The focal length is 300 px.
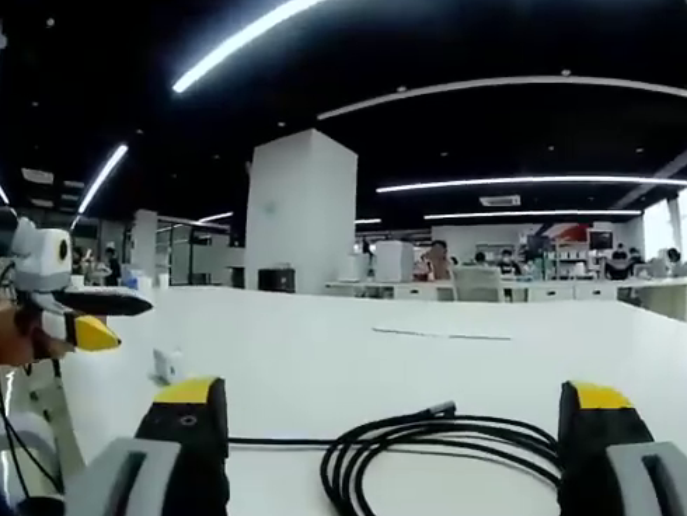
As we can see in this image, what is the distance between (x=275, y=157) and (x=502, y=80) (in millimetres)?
2883

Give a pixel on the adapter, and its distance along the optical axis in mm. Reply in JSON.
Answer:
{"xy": [168, 365], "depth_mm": 282}

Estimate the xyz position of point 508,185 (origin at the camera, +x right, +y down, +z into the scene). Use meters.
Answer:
(2.935, -1.329, 4.633)

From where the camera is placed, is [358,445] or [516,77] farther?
[516,77]

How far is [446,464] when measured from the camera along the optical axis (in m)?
0.158

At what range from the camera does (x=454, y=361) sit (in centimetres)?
39.9

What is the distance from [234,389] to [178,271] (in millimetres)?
6553

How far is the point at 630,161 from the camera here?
2934 mm

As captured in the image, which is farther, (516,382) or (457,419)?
(516,382)

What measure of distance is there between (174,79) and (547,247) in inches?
260.52

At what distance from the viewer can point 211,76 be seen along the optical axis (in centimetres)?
245.1

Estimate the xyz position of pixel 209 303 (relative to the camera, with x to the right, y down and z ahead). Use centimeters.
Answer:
(-52.5, 17.3, 105.7)

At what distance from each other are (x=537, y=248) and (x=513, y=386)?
19.461 feet

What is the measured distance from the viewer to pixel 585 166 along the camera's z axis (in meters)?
3.546

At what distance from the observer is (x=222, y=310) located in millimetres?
891

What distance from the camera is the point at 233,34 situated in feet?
5.552

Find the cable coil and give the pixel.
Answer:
(446,490)

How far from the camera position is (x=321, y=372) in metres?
0.376

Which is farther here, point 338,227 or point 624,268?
point 338,227
